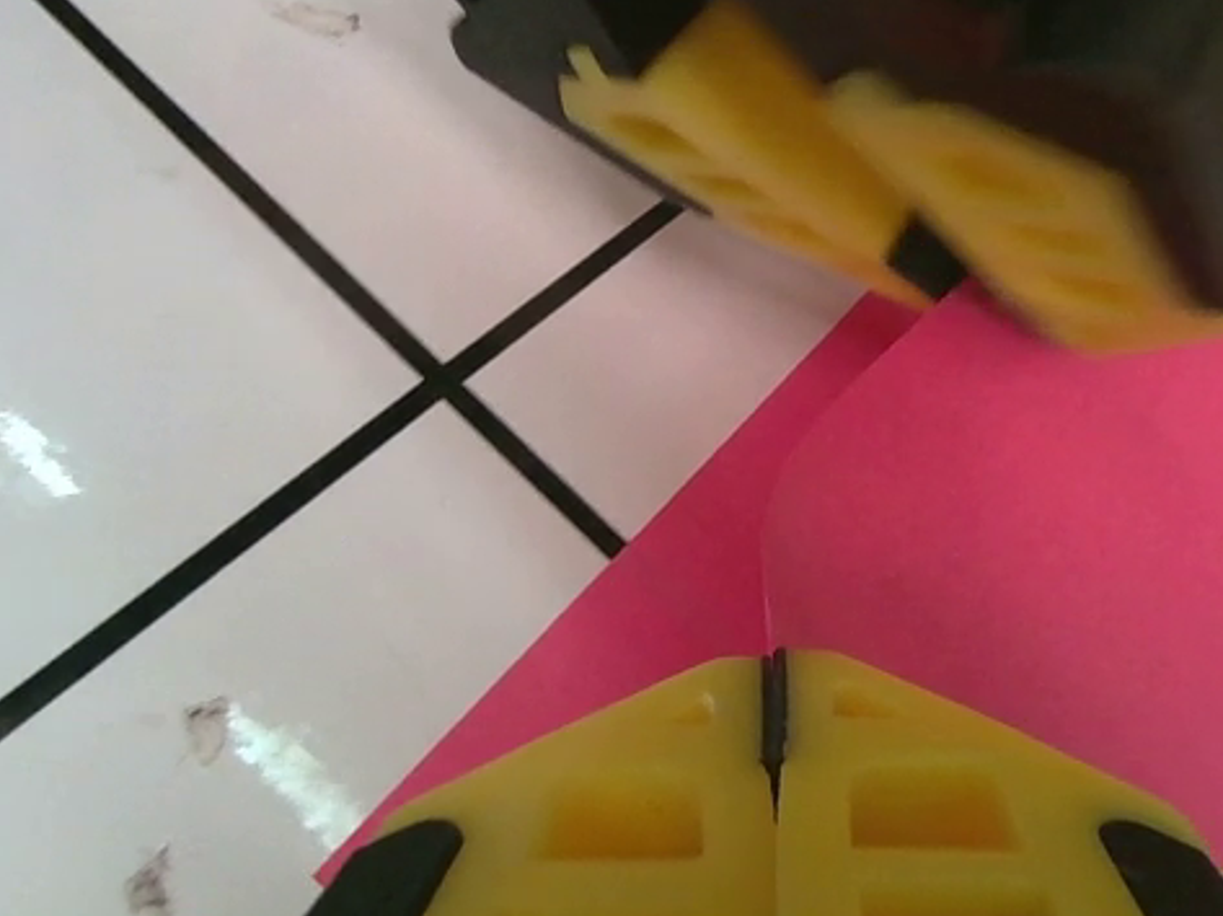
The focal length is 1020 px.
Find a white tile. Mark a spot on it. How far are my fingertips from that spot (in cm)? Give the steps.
Where the fingertips would meet: pixel (776, 717), depth ≈ 9.3 cm
White tile: pixel (337, 645), depth ≈ 12.7 cm
Forward = object depth − fingertip depth = 12.7 − 9.3 = 3.4 cm
Right of the fingertips ≈ -5.4 cm
Down from the fingertips ≈ 0.4 cm
Total distance = √(forward² + right² + down²) = √(3.4² + (-5.4)² + 0.4²) = 6.4 cm
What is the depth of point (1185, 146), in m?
0.060
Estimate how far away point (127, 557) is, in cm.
12.5
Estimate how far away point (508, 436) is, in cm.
14.6
